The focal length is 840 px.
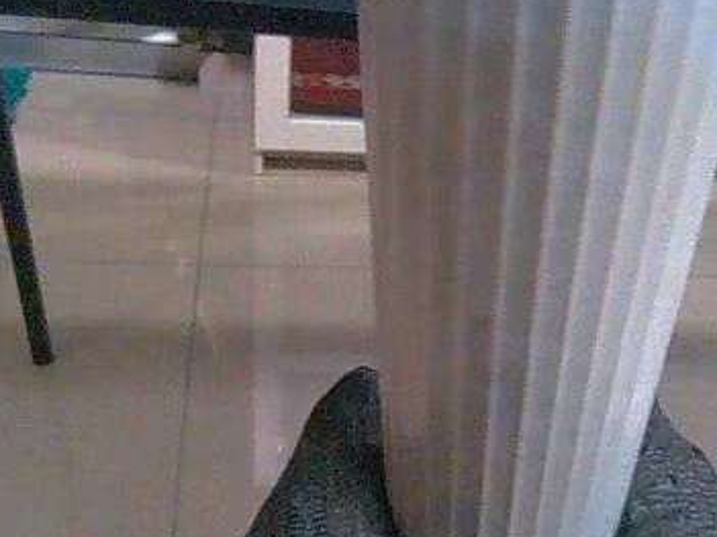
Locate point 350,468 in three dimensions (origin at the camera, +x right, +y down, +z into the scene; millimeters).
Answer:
(-1, 18, 72)

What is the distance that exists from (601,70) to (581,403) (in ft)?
0.071

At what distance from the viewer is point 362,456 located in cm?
7.3

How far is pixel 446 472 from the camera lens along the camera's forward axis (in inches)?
2.39

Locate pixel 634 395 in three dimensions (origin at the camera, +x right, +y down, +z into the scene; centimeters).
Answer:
(2.0, 0.9, 5.7)

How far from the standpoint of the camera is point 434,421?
2.32 inches

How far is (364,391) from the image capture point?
0.084 metres

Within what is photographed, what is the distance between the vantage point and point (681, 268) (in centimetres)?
5.5

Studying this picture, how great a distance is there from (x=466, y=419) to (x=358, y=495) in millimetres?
17

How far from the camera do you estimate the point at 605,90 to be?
5.2cm

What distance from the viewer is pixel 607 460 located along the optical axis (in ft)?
0.194

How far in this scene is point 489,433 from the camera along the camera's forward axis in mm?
57

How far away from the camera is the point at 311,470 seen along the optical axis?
0.072 meters

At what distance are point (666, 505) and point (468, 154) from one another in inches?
1.34

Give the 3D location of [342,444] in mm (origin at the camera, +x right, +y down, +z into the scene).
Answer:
(-1, 16, 75)
